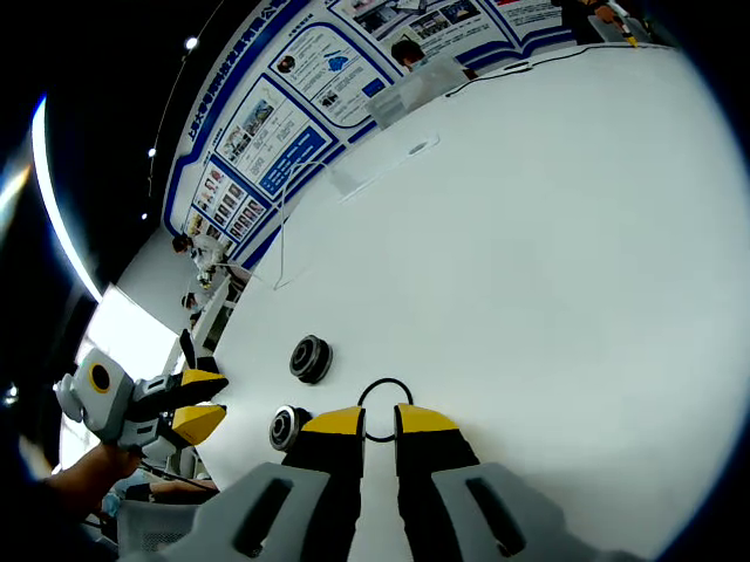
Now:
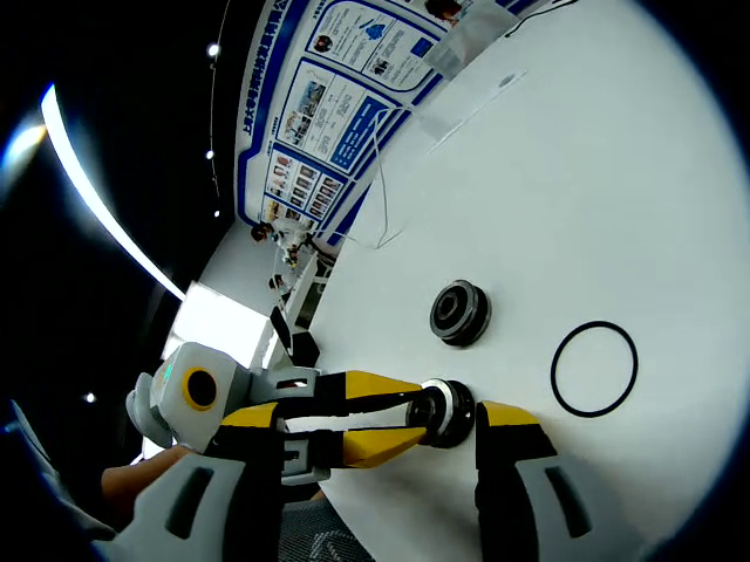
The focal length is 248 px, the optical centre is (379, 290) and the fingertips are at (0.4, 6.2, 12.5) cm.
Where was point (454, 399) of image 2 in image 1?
[296, 422]
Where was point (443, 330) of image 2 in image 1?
[295, 371]
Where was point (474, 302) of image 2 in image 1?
[316, 353]
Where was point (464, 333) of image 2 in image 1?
[308, 374]
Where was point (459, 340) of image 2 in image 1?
[307, 379]
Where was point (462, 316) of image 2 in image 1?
[307, 362]
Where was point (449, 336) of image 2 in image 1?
[299, 375]
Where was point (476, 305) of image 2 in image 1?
[317, 355]
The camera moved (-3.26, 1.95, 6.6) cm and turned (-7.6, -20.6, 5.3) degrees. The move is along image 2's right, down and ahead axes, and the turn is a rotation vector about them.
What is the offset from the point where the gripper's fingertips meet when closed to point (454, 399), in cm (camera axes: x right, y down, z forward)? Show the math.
In image 1: (296, 422)
Lens distortion: too large to triangulate
Depth by eye ≈ 12.0 cm
Right of the camera ≈ 4.0 cm
Down from the camera ≈ 5.9 cm
Offset = (right, down, depth) − fingertips = (4.0, 5.9, 12.0) − (0.4, 6.2, 12.5) = (3.6, -0.3, -0.5) cm
Would the fingertips close on that exact spot? maybe
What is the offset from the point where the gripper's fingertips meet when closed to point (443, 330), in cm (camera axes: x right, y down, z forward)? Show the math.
In image 1: (295, 371)
Lens distortion: too large to triangulate
Depth by eye ≈ 15.3 cm
Right of the camera ≈ 4.1 cm
Down from the camera ≈ 2.6 cm
Offset = (right, down, depth) − fingertips = (4.1, 2.6, 15.3) − (0.4, 6.2, 12.5) = (3.7, -3.6, 2.8) cm
Would the fingertips close on that exact spot? no
